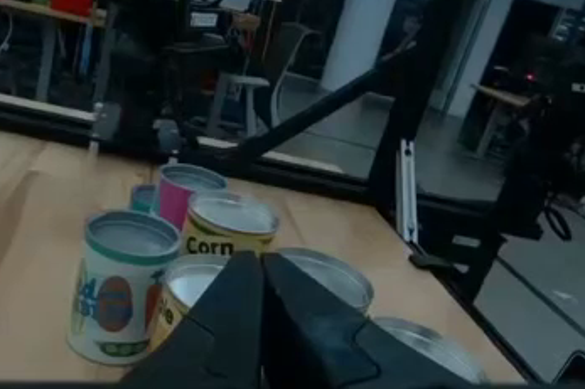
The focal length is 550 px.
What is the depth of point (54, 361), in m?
0.346
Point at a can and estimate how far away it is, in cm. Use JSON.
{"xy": [134, 241], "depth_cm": 35.2}
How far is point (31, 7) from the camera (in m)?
2.693
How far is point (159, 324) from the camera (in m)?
0.283
